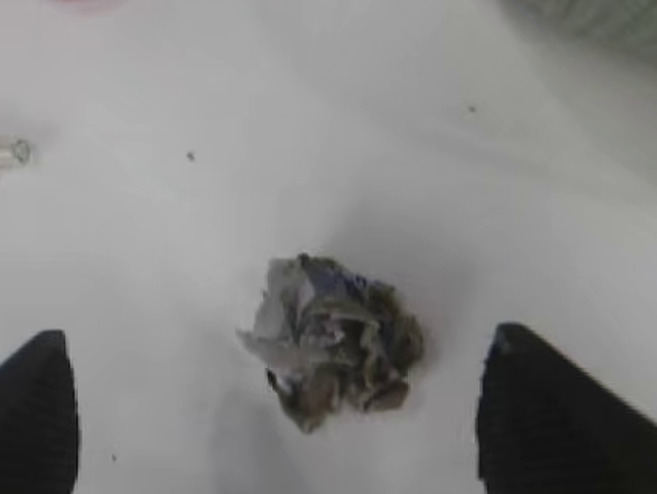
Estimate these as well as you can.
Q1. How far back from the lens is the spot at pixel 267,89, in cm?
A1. Depth: 18.0 centimeters.

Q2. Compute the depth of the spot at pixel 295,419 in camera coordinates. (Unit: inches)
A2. 6.6 inches.

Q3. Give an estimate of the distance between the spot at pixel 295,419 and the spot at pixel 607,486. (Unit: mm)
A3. I get 94 millimeters.

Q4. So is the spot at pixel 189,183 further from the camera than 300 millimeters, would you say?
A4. Nope.

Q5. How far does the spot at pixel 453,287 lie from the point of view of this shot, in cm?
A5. Roughly 17.5 centimeters.

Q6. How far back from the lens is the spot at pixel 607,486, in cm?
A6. Roughly 8.2 centimeters.

